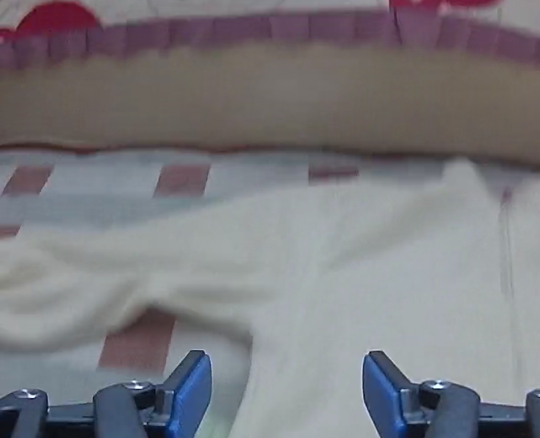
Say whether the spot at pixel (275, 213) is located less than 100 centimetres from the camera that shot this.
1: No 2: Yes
2
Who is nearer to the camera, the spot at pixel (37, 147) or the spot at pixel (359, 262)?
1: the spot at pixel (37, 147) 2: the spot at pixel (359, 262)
2
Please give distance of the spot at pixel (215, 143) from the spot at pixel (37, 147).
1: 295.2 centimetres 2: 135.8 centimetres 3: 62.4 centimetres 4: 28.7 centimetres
4
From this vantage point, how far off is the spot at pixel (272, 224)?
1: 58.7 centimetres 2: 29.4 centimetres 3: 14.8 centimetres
1
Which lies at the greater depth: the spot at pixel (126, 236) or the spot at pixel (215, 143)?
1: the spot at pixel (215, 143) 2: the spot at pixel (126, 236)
1
